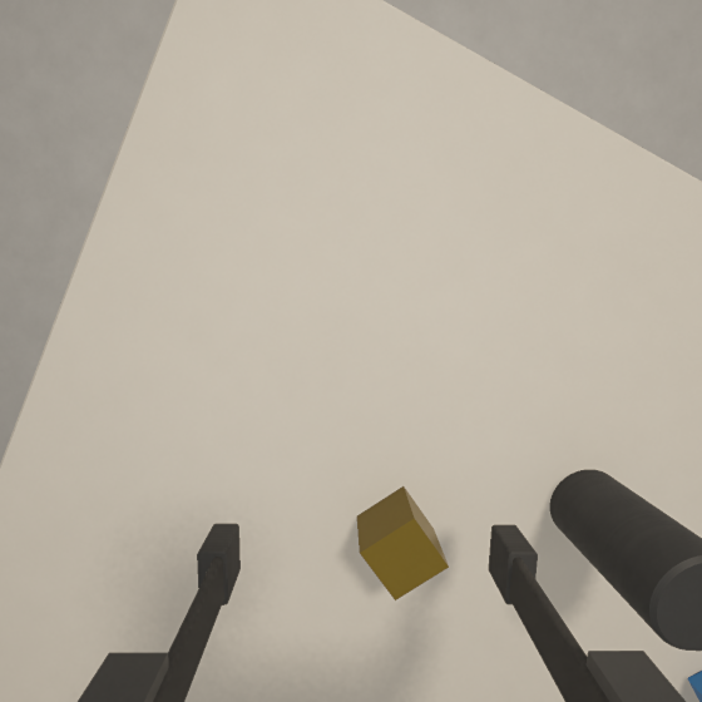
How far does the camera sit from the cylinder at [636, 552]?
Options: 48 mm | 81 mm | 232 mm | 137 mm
137 mm
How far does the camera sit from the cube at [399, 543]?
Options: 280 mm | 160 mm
160 mm
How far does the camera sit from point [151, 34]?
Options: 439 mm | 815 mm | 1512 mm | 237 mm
815 mm
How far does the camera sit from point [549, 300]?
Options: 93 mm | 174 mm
174 mm
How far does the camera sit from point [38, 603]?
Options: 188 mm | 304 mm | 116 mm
188 mm
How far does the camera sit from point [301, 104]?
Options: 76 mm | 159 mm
159 mm
